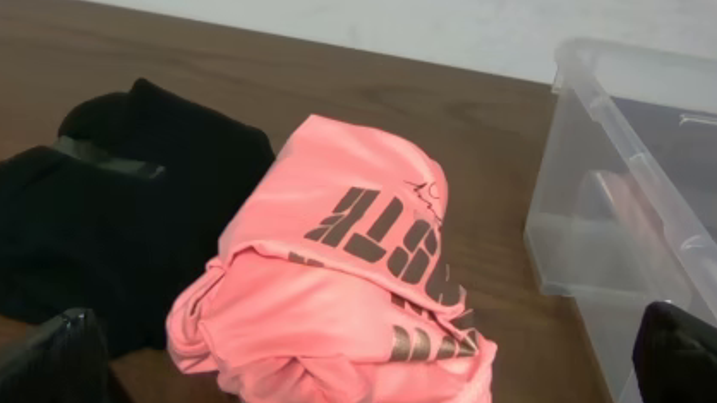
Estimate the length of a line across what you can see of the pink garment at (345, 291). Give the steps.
Real size ≈ 15.7 cm
Edges: (235, 213), (491, 395)
Size in the image = √((491 − 235)² + (395 − 213)²) = 314 px
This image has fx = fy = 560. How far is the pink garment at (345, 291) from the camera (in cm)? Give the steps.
Depth = focal length × real size ÷ size in the image = 560 × 15.7 ÷ 314 = 28.0 cm
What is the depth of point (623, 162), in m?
0.23
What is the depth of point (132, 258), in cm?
25.9
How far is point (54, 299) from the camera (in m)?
0.24
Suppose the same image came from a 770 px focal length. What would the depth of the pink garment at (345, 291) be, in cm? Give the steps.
Depth = focal length × real size ÷ size in the image = 770 × 15.7 ÷ 314 = 38.5 cm
